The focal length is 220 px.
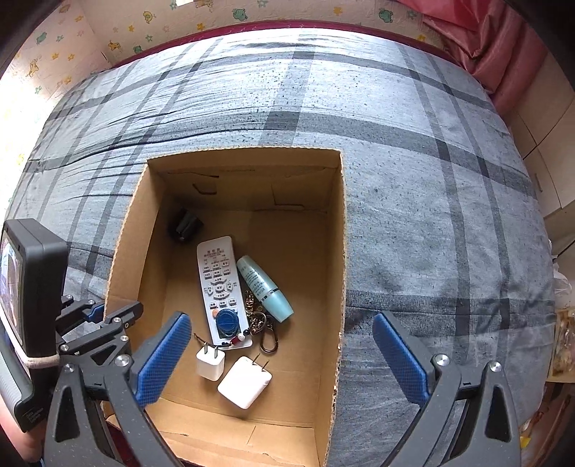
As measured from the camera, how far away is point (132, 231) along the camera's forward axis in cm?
19.1

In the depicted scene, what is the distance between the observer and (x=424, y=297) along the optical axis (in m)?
0.24

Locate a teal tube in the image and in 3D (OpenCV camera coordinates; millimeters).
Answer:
[264,287], at (-21, 42, 236)

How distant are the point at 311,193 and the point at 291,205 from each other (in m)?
0.04

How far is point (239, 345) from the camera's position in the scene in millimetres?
230

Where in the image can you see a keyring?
[267, 338]

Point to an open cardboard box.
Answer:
(337,251)

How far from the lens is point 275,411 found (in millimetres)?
213

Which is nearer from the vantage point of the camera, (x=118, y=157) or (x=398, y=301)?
(x=398, y=301)

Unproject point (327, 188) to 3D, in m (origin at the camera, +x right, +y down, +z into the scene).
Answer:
(0.049, -0.068, 0.239)

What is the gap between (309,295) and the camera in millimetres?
255

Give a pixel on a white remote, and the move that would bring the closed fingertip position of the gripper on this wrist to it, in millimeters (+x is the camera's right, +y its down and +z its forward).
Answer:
(217, 280), offset (-77, 0, 116)

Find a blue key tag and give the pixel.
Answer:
[226, 321]

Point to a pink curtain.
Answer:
[503, 43]

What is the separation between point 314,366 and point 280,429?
92mm

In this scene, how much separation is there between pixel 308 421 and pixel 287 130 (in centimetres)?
42.6

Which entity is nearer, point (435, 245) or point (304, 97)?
point (435, 245)

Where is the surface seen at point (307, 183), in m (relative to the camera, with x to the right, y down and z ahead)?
(0.026, -0.072, 0.236)

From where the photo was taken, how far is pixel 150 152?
0.36 m

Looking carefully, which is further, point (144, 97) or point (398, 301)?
point (144, 97)

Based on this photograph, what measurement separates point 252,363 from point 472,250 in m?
0.35

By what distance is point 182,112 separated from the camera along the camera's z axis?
388mm

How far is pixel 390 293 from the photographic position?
9.81 inches
